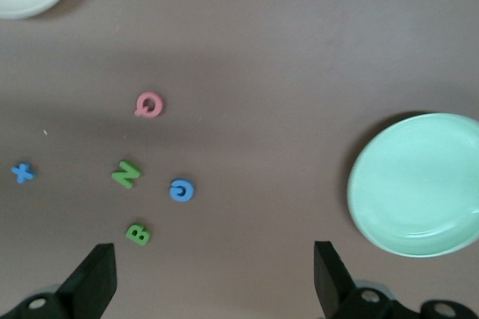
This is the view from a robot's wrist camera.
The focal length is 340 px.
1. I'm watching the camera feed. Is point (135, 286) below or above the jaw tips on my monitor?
Point (135, 286) appears below the jaw tips in the photo.
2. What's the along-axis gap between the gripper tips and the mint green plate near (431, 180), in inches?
11.1in more.
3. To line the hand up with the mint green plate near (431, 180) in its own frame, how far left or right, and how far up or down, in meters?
Go 0.274m right and 0.049m down.
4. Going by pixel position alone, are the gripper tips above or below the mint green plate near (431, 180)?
The gripper tips appear below the mint green plate near (431, 180) in the frame.
